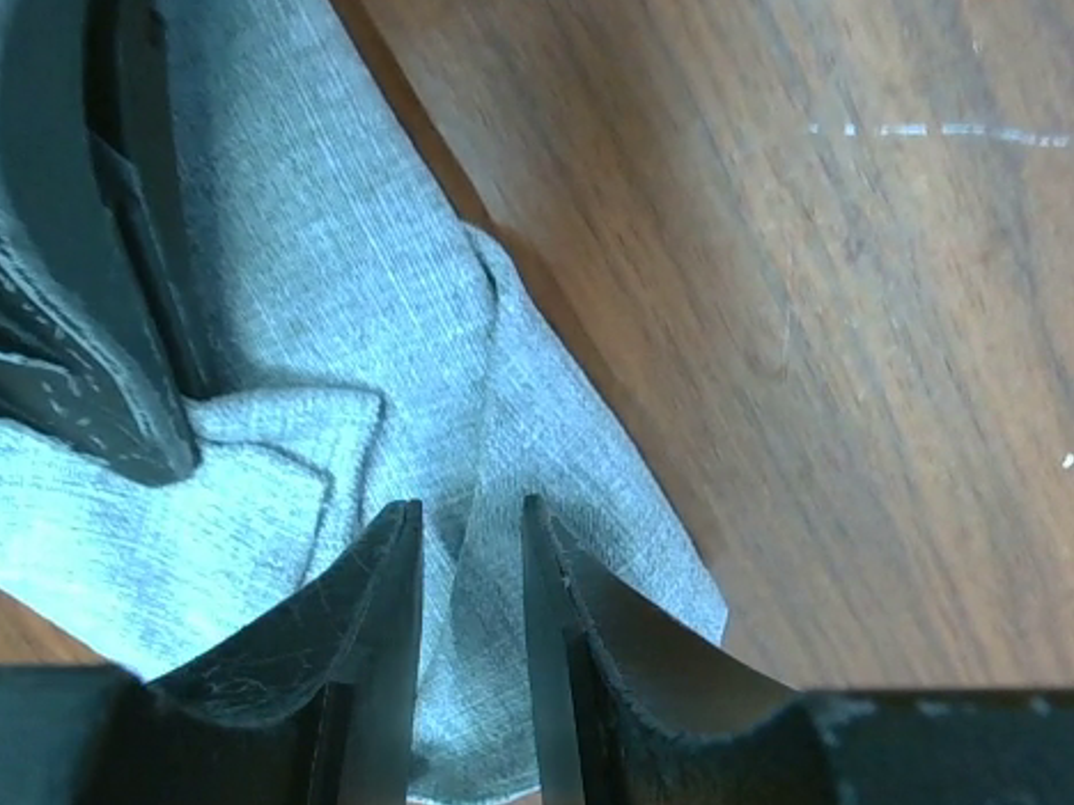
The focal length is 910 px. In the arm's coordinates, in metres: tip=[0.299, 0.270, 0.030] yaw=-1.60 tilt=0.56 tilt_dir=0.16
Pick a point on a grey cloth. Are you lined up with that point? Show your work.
Grey cloth: pixel (400, 368)
Going straight down, the gripper lands at: (473, 503)
Gap right in the picture ≈ -0.013 m
Gap up in the picture ≈ 0.023 m
Picture right, in the arm's axes = (cos(yaw), sin(yaw)) = (cos(-1.60), sin(-1.60)) = (-0.029, -1.000)
Picture up, in the arm's axes = (-sin(yaw), cos(yaw)) = (1.000, -0.029)
Move = gap right × picture right + gap up × picture up = -0.013 × (-0.029, -1.000) + 0.023 × (1.000, -0.029) = (0.023, 0.012) m
Goal = tip + move = (0.299, 0.270) + (0.023, 0.012) = (0.322, 0.282) m
Distance to move = √(0.023² + 0.012²) = 0.026 m
Lined up (within 0.02 m)? 0.026 ≥ 0.02, so no
